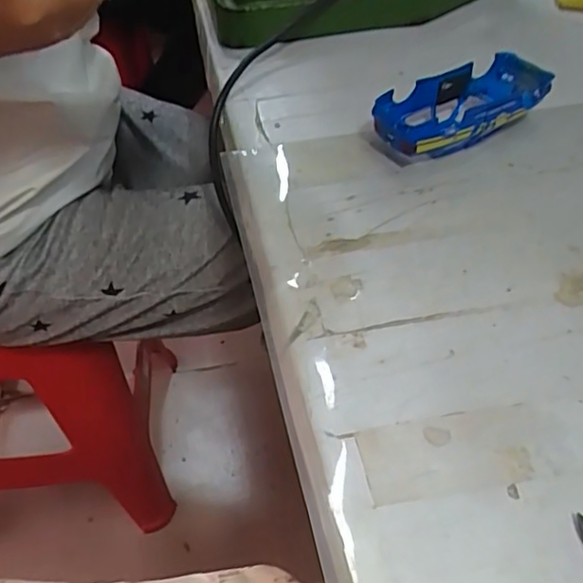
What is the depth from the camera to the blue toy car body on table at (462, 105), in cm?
44.3
